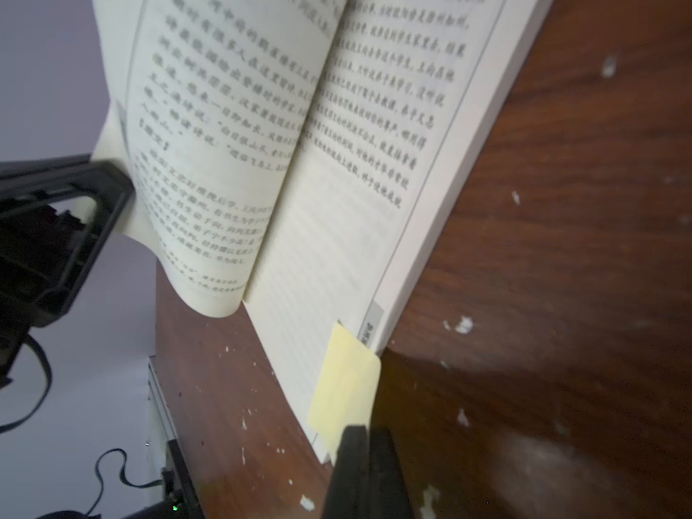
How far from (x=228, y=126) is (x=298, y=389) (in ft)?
0.373

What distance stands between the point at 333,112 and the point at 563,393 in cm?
11.2

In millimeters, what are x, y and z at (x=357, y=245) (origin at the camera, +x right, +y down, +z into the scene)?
(4, -5, 115)

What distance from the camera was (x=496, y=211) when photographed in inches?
3.13

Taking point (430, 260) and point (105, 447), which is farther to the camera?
point (105, 447)

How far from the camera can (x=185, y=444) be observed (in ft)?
1.187

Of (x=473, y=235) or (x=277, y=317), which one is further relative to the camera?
(x=277, y=317)

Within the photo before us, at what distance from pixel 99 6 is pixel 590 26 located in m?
0.145

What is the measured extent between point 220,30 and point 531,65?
0.294 ft

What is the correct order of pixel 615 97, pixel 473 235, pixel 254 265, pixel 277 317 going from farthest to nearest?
pixel 254 265, pixel 277 317, pixel 473 235, pixel 615 97

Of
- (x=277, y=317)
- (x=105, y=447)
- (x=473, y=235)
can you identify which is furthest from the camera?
(x=105, y=447)

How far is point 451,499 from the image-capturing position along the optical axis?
0.091 metres

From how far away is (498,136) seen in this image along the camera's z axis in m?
0.079

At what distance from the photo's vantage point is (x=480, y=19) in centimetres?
7.8

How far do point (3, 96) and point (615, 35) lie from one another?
614mm

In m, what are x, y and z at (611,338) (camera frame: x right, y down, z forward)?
(0.054, 0.015, 0.062)

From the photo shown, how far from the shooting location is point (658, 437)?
57 millimetres

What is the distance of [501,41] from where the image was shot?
0.074 metres

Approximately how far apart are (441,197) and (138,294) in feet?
1.879

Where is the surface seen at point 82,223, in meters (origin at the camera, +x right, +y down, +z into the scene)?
(-0.140, -0.018, 0.167)

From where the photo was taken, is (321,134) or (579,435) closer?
(579,435)

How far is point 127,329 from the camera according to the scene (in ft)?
1.730

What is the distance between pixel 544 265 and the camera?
0.071 meters
